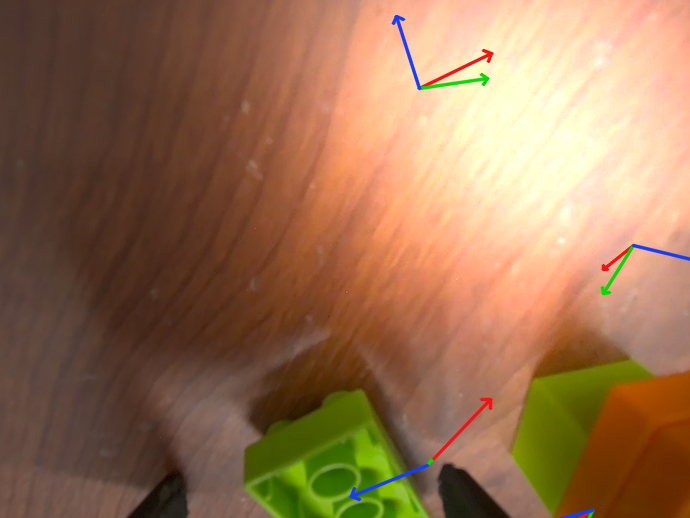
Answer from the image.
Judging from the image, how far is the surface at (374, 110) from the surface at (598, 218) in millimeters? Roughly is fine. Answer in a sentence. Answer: The segment joining the surface at (374, 110) and the surface at (598, 218) has a length of 57mm.
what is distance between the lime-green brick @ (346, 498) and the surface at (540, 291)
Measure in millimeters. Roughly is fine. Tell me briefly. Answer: The lime-green brick @ (346, 498) and the surface at (540, 291) are 70mm apart.
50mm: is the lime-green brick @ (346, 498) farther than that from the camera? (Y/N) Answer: Y
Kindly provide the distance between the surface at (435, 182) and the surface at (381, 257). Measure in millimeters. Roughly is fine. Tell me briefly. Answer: Straight-line distance, the surface at (435, 182) to the surface at (381, 257): 18mm.
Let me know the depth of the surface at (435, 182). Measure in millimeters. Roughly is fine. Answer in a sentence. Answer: Looking through the camera, the surface at (435, 182) is about 74mm away.
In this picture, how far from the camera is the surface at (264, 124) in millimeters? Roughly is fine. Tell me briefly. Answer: The camera depth at the surface at (264, 124) is 63mm.
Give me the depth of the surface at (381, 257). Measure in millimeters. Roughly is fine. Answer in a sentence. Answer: In camera coordinates, the surface at (381, 257) has a depth of 78mm.
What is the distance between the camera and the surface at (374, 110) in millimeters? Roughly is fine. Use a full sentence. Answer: The distance from the camera to the surface at (374, 110) comes out to 66mm.
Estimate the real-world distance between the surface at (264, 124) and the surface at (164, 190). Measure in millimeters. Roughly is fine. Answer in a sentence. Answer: In the real scene, the surface at (264, 124) and the surface at (164, 190) are separated by 21mm, point to point.
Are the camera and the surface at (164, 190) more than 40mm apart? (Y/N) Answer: Y
